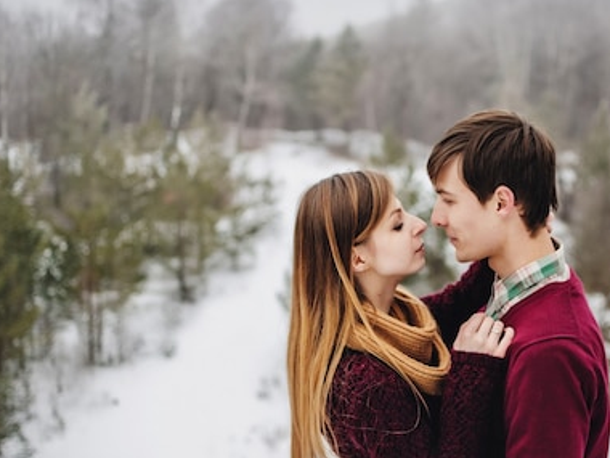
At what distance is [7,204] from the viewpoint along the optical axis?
5198mm

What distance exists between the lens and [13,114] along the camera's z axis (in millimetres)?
5287

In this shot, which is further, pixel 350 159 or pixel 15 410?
pixel 350 159

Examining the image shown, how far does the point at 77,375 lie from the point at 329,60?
15.3 meters

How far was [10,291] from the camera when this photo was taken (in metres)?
4.93

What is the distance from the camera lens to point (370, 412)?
130 centimetres

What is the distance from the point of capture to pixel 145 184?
9.24m

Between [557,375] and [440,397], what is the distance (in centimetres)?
38

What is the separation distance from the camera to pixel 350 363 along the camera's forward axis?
1391 mm

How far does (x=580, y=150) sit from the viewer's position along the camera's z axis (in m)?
12.0

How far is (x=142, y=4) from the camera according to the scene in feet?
28.8

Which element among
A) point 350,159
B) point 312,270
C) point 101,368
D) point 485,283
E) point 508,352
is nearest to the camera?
point 508,352

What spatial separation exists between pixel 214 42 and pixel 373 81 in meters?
7.64

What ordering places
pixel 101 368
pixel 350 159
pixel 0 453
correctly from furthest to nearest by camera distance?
pixel 350 159 → pixel 101 368 → pixel 0 453

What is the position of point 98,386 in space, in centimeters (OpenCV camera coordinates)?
(-215, 166, 618)

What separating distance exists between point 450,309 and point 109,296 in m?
6.41

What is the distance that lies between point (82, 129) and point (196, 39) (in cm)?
448

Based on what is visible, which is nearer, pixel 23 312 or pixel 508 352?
pixel 508 352

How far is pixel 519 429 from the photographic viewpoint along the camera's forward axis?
1135 millimetres

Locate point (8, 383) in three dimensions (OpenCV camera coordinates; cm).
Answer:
(-230, 121, 468)

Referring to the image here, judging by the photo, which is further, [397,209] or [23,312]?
[23,312]

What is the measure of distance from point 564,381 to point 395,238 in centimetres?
57

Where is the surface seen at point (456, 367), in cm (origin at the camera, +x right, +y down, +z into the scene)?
(34, 31, 123)
